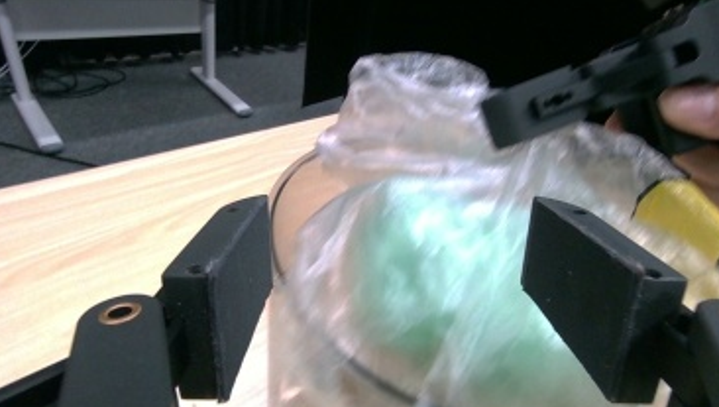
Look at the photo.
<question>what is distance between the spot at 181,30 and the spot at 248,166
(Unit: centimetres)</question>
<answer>176 centimeters</answer>
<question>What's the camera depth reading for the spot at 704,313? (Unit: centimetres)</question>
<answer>6 centimeters</answer>
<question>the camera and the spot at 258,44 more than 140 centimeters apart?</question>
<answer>yes</answer>
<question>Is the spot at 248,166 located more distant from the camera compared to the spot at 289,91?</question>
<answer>no</answer>
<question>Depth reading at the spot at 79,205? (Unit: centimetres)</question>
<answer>37 centimeters</answer>
